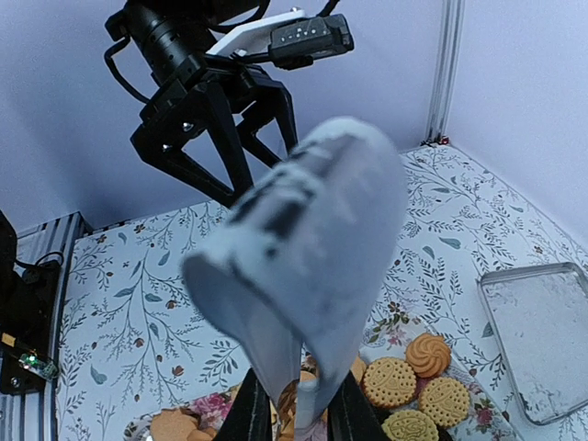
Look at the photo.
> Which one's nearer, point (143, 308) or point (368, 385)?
point (368, 385)
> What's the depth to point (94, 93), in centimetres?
36.2
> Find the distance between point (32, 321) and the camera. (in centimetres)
26.1
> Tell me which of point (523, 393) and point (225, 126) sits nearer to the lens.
point (225, 126)
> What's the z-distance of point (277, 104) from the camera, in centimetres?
25.8
